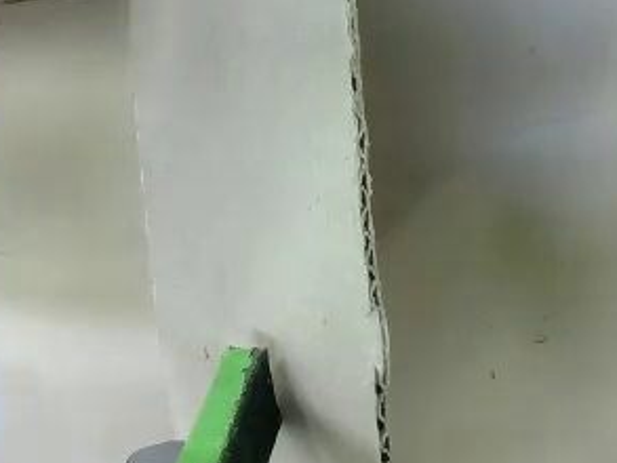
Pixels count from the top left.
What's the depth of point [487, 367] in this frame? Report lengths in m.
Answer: 0.319
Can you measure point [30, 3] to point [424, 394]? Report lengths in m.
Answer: 0.258
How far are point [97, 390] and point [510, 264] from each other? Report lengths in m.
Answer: 0.208
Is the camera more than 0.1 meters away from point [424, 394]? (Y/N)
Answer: Y
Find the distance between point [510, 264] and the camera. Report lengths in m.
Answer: 0.310
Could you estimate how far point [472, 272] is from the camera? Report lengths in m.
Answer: 0.314
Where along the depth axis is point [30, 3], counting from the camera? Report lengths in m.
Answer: 0.341
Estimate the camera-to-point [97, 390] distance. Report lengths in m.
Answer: 0.366
